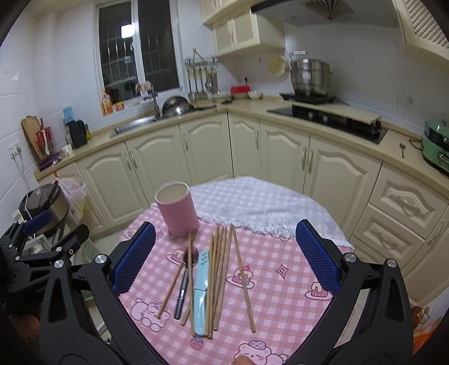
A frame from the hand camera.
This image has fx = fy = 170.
To fit around the pink cylindrical holder, the fingers should spread 76 millimetres.
Comparing the dark-handled spoon and the pink checked cloth near (280,303), the more distant object is the dark-handled spoon.
In the depth comparison of the light blue knife and the white cloth near (252,205), the closer one is the light blue knife.
Relative to the camera, the pink cylindrical holder sits at a depth of 347 millimetres.
